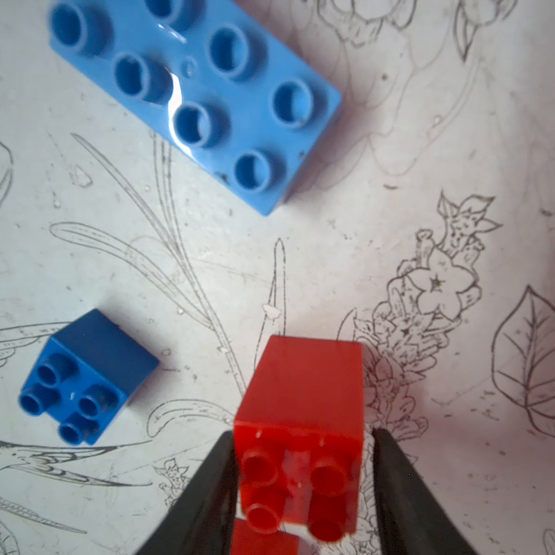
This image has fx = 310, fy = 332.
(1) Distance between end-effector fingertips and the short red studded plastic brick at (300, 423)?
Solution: 0.023 metres
